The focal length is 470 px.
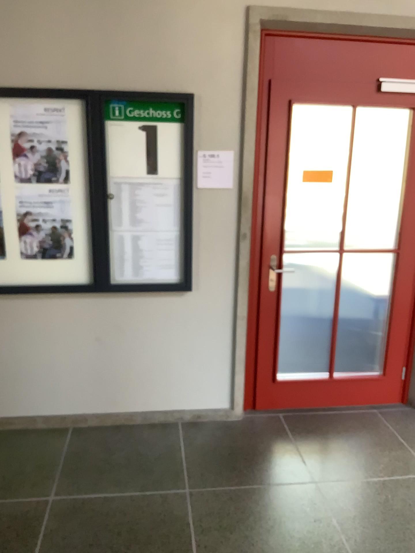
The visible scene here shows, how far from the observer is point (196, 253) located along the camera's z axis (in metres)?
2.82

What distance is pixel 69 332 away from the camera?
112 inches

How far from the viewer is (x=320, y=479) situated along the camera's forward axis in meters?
2.49

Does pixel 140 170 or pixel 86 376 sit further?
pixel 86 376

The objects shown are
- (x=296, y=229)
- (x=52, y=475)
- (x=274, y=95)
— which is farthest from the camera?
(x=296, y=229)

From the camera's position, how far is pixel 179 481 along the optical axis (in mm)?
2443

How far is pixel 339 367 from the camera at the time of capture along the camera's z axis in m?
3.21

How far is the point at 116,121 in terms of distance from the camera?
258cm

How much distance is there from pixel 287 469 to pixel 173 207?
1607 millimetres

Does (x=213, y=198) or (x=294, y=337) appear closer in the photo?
(x=213, y=198)

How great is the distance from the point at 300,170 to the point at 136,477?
198 cm

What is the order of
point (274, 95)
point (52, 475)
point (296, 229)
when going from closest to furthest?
point (52, 475) → point (274, 95) → point (296, 229)

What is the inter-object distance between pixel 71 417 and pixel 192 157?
178cm

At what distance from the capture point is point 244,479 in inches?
97.4

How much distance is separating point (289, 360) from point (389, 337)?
71 cm

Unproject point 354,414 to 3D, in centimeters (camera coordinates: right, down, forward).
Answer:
(100, 97, 314)

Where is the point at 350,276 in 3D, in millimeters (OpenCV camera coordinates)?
(929, 39, 3021)

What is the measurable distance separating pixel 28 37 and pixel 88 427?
226cm

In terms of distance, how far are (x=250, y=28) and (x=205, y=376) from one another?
2.07m

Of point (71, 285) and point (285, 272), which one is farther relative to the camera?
point (285, 272)

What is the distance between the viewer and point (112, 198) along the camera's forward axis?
2.69 meters

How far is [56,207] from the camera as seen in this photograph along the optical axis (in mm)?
2662

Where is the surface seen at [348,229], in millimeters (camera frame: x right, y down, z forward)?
(888, -260, 2930)
